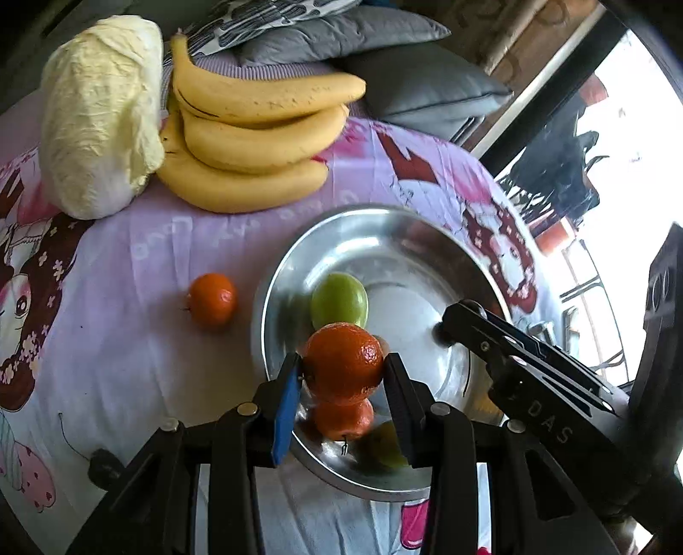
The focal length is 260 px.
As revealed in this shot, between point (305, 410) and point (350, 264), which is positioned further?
point (350, 264)

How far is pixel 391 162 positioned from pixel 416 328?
228mm

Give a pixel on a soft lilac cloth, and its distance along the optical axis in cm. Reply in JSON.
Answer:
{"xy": [128, 342], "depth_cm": 13.4}

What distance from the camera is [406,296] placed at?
9.12 inches

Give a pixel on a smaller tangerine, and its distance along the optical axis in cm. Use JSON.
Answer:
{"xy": [212, 300], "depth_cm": 14.5}

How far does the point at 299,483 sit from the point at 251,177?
0.232m

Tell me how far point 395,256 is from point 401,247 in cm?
1.1

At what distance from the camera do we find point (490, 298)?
0.235m

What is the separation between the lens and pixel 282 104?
16.3 cm

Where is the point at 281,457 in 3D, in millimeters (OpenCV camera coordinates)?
(-18, 51, 68)

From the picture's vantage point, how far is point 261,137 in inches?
6.80

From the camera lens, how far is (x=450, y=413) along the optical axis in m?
0.071

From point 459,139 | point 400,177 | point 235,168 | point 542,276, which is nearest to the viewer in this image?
point 235,168

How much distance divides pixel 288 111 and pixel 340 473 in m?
0.261

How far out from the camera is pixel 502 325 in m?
0.142

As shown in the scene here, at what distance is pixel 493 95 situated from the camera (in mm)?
345

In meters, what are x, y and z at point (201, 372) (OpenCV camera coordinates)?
(-0.091, 0.052, 0.148)

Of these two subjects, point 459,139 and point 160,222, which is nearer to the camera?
point 160,222

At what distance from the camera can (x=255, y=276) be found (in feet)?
0.622
